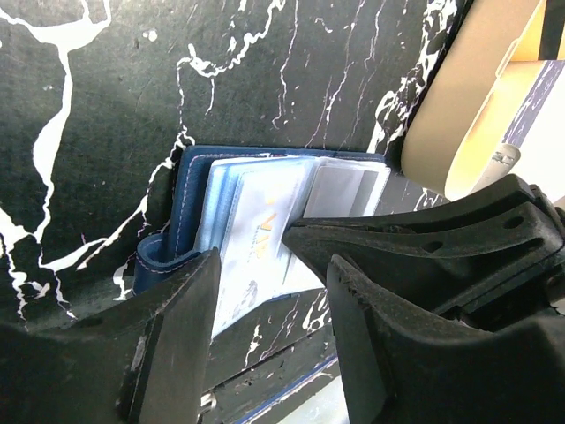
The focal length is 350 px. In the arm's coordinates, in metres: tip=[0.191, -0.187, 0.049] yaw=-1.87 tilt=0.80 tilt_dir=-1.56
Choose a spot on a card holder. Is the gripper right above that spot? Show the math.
Card holder: pixel (163, 252)
Where the gripper would land: (236, 231)
Error right in the image ≈ -0.033 m
Error up in the image ≈ 0.003 m
Image right, in the arm's axes = (cos(yaw), sin(yaw)) = (cos(-1.87), sin(-1.87)) = (-0.295, -0.956)
Image up, in the arm's axes = (-sin(yaw), cos(yaw)) = (0.956, -0.295)
Move = error right × image right + error up × image up = -0.033 × (-0.295, -0.956) + 0.003 × (0.956, -0.295) = (0.013, 0.031) m
New position = tip + move = (0.191, -0.187) + (0.013, 0.031) = (0.204, -0.156) m
Length of the move = √(0.013² + 0.031²) = 0.034 m
Lined up (within 0.02 m)? 0.034 ≥ 0.02, so no
